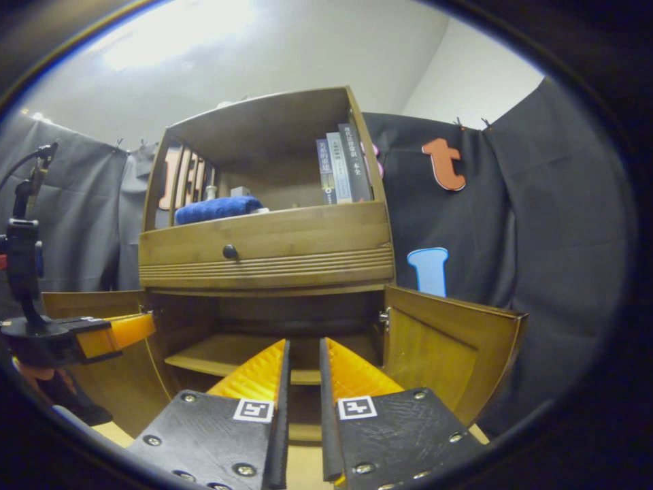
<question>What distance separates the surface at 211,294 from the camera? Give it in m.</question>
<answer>0.348 m from the camera.</answer>
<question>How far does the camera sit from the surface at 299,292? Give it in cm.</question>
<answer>Roughly 34.1 cm.</answer>
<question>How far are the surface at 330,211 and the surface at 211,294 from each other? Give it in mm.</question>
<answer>Best guess: 271 mm.</answer>
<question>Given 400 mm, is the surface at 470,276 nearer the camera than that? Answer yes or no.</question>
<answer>No</answer>
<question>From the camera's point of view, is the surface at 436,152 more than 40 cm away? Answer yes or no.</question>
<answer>Yes</answer>
